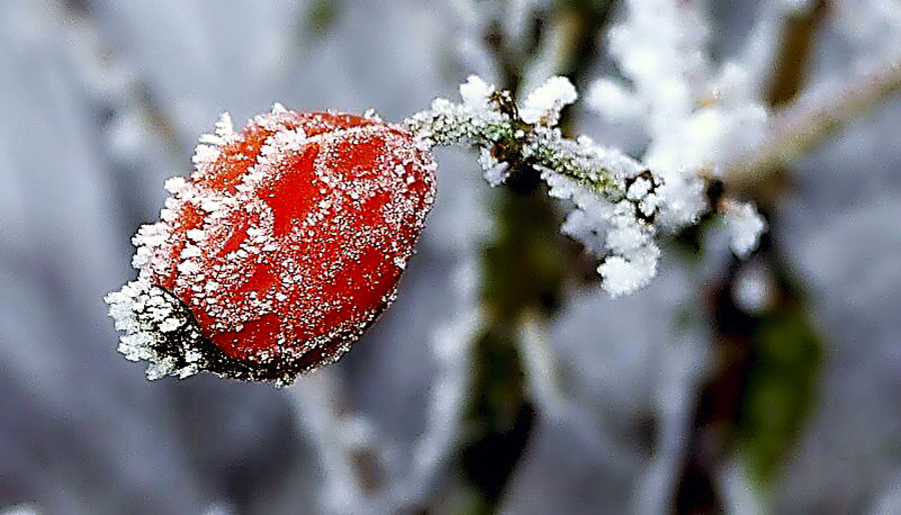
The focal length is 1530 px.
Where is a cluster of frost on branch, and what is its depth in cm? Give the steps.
Position in the image: (572, 175)
Edge pixels: (436, 100), (746, 250)
Size in the image = √((746 − 436)² + (250 − 100)²) = 344 px
True size ≈ 1.9 cm
Distance from the camera = focal length × true size ÷ size in the image = 1530 × 1.9 ÷ 344 = 8.5 cm
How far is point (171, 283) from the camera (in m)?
0.07
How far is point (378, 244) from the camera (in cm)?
7.8
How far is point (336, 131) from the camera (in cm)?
7.9
